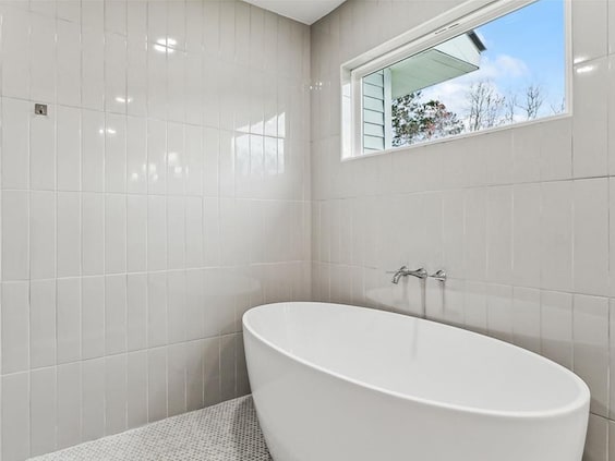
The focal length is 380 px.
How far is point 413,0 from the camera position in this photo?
6.95 ft

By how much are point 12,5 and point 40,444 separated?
2.08 meters

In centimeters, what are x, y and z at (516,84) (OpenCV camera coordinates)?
(98, -69, 184)

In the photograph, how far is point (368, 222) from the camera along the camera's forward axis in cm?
241

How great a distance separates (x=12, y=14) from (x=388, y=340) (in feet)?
7.92

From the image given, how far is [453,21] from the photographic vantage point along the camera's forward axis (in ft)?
6.65

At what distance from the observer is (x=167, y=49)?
219 centimetres

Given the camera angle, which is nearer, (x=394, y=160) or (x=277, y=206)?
(x=394, y=160)

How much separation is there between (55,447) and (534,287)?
2365mm

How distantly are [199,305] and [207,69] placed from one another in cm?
145

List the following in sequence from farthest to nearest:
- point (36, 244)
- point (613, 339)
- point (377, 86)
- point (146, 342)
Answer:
point (377, 86)
point (146, 342)
point (36, 244)
point (613, 339)

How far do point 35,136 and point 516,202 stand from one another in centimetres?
224

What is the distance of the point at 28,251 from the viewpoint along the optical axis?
178 cm

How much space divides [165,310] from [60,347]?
529 mm

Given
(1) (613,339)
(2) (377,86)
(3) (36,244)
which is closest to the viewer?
(1) (613,339)

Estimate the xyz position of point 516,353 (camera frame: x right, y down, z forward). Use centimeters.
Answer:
(82, 49, 154)

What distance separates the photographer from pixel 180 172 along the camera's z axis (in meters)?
2.23

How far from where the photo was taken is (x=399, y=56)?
93.7 inches

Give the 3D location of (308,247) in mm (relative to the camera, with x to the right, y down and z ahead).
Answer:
(2, 130, 2857)

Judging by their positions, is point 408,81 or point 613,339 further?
point 408,81

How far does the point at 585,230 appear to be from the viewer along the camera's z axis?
59.1 inches

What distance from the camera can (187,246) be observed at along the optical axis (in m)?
2.26
